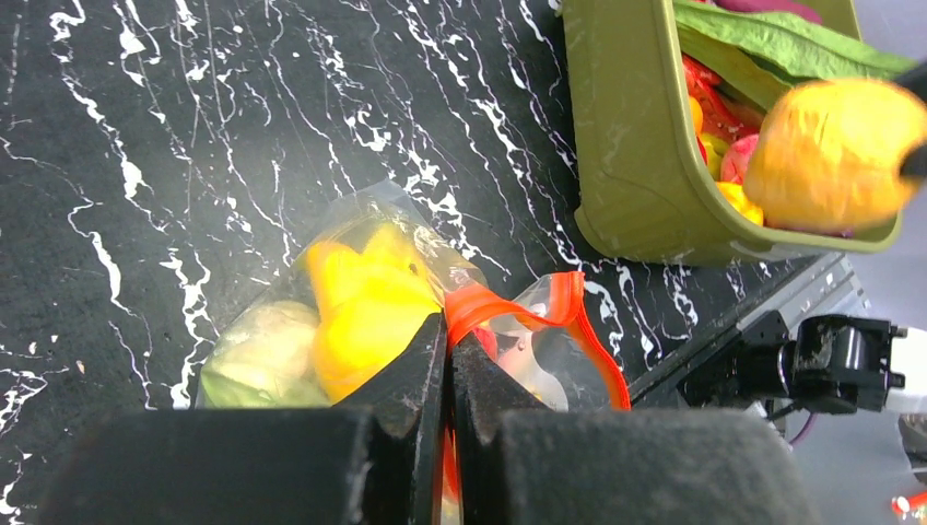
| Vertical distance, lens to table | 0.38 m |
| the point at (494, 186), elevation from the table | 0.00 m |
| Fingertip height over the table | 0.24 m |
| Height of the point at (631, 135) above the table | 0.11 m |
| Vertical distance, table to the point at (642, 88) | 0.13 m |
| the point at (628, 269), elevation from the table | 0.00 m |
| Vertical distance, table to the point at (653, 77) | 0.14 m |
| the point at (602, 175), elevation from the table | 0.06 m |
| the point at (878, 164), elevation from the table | 0.30 m |
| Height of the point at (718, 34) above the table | 0.12 m |
